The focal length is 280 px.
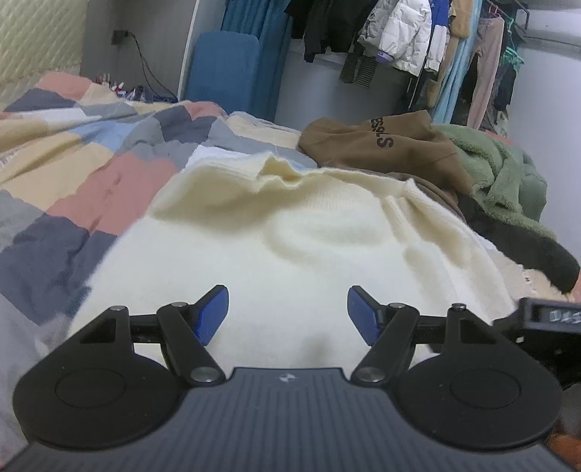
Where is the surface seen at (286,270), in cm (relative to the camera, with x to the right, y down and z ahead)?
(-0.4, 3.6, 29.1)

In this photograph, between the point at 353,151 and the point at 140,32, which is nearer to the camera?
the point at 353,151

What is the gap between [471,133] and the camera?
742mm

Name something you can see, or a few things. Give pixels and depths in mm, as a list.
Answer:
- patchwork quilt [83,170]: 414 mm
- green fleece [495,170]: 693 mm
- ribbed hem [274,174]: 316 mm
- brown hoodie [383,140]: 639 mm
- hanging clothes [401,31]: 1148 mm
- dark sleeve [529,249]: 555 mm

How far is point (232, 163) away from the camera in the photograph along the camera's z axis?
29.1cm

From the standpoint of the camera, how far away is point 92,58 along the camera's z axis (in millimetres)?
959

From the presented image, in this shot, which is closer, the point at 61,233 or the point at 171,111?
the point at 61,233

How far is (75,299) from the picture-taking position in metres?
0.221

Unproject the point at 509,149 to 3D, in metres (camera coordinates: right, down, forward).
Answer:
(0.771, -0.295, 0.724)

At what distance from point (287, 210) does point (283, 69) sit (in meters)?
2.312

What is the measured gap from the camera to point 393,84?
209.9cm

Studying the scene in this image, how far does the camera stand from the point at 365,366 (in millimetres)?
65

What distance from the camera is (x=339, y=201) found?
0.383m

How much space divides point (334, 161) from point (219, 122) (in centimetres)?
36.0

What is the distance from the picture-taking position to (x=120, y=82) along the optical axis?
128.2cm

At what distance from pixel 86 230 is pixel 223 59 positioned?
1.445m

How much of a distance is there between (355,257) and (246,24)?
236.7 cm

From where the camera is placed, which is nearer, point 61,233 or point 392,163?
point 61,233
